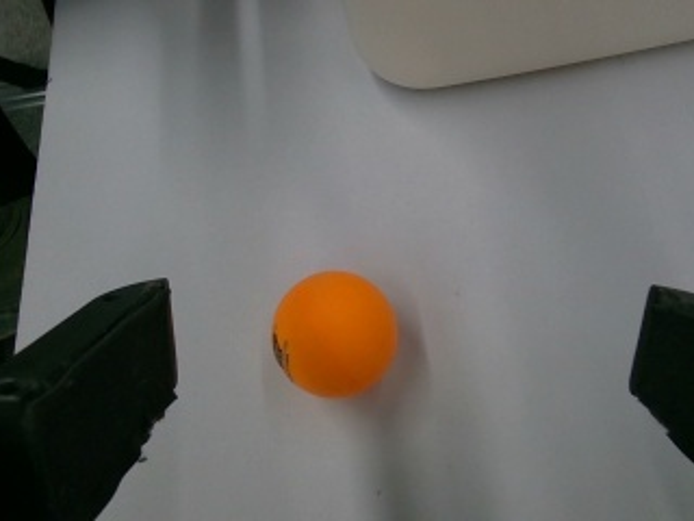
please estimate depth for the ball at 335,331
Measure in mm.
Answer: I'd say 138 millimeters.
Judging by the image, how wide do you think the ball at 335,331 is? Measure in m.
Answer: It measures about 0.037 meters.
